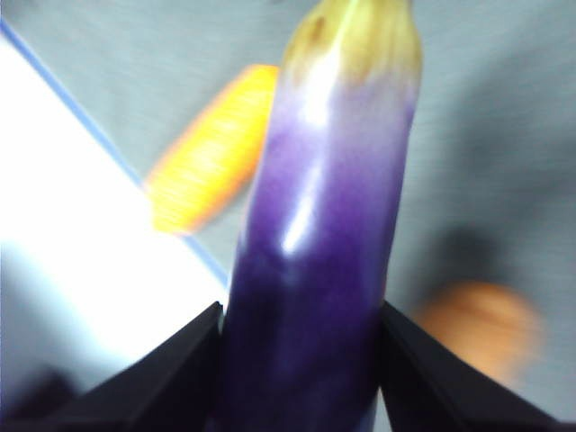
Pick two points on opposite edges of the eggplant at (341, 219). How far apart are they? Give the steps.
Actual span ≈ 3.3 cm
Edge pixels: (248, 206), (394, 227)
Apparent span = √((394 - 248)² + (227 - 206)²) = 148 px
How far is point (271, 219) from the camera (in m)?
0.082
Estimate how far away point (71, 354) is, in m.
0.309
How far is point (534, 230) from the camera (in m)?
0.265
